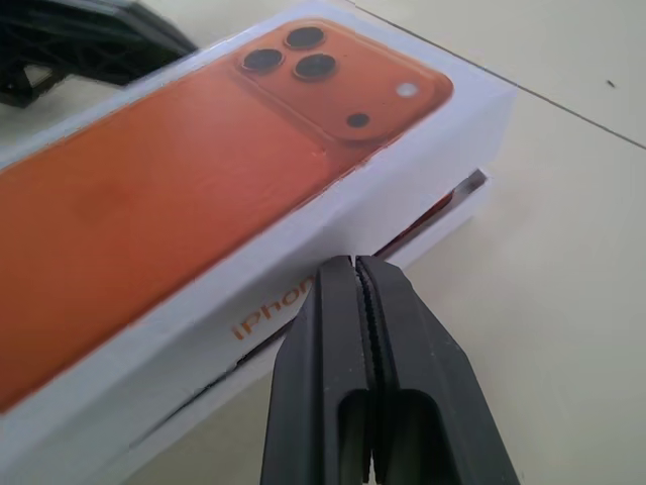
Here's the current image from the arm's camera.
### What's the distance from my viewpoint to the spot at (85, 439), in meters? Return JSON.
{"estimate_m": 0.079}

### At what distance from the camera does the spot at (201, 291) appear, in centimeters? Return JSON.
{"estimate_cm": 8.4}

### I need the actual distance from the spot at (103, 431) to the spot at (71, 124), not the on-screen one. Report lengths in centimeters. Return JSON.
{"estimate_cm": 9.0}

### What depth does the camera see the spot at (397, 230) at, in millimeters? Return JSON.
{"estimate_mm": 117}

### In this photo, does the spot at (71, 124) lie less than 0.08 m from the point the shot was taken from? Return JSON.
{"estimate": false}

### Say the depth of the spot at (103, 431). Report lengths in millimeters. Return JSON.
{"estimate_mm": 81}

